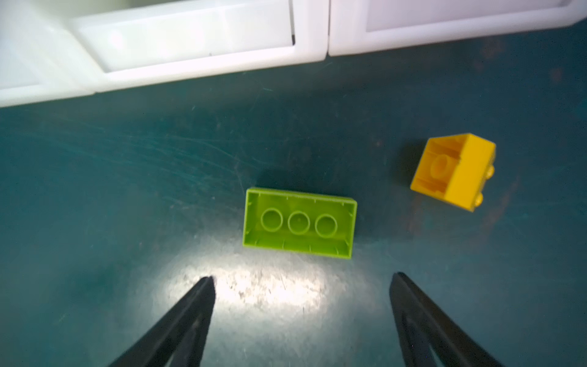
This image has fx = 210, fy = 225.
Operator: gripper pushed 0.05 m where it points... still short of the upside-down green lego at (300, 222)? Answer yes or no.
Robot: no
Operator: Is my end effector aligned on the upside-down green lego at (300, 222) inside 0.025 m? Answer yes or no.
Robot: yes
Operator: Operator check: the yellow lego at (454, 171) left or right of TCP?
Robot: right
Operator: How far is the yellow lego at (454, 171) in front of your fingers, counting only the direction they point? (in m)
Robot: 0.030 m
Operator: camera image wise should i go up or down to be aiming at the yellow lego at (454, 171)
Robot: up
